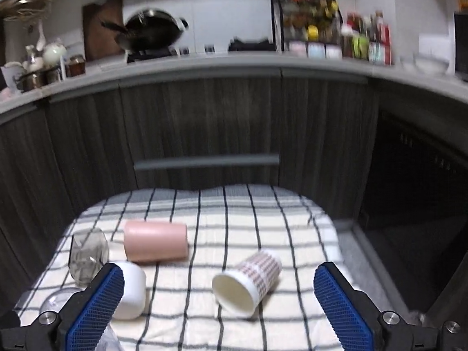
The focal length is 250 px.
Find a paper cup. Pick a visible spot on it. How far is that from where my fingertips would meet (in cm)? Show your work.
Where the fingertips would meet: at (220, 265), depth ≈ 12.9 cm
Paper cup: at (240, 288), depth ≈ 30.4 cm
Forward = object depth - fingertip depth = 30.4 - 12.9 = 17.5 cm
Right of the fingertips ≈ 2.7 cm
Down from the fingertips ≈ 8.1 cm
Total distance = √(forward² + right² + down²) = √(17.5² + 2.7² + 8.1²) = 19.5 cm
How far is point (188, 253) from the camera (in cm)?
44.7
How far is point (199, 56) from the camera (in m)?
0.750
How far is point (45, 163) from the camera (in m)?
0.877
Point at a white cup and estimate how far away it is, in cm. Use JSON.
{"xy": [134, 299], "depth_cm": 30.3}
